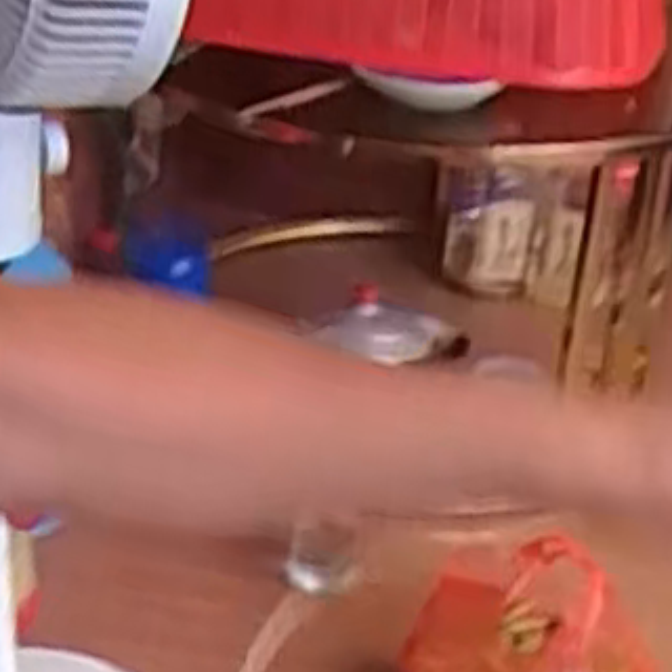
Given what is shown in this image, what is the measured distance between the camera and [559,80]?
53.04 inches

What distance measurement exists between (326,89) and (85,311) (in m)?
0.868

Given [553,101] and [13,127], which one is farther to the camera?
[553,101]

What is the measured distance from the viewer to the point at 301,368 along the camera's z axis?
1.678 ft

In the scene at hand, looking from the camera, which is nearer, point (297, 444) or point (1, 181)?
point (297, 444)

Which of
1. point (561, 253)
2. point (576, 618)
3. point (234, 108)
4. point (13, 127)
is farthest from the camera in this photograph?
point (561, 253)

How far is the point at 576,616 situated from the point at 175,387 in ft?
2.380

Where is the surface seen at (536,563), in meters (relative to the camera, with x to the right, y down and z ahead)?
(0.166, 0.189, 1.147)

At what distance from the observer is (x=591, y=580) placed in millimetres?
1125

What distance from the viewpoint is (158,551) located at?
4.499ft

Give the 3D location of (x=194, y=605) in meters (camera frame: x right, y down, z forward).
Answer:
(-0.139, 0.265, 1.354)

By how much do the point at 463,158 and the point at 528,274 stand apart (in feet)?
2.044

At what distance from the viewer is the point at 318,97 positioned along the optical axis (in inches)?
51.90

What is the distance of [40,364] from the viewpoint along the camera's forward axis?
1.554 ft

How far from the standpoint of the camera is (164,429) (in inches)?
19.33

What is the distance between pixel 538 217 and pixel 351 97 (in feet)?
1.901

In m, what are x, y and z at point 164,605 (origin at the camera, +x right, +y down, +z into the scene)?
(-0.169, 0.266, 1.359)

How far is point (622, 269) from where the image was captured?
1800mm

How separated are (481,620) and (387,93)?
1.706 ft

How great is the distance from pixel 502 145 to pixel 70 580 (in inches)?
24.00

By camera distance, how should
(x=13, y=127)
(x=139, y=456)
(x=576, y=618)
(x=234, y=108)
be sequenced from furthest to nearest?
1. (x=234, y=108)
2. (x=576, y=618)
3. (x=13, y=127)
4. (x=139, y=456)

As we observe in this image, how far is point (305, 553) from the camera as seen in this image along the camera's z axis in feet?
4.496

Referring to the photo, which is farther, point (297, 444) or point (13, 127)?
point (13, 127)
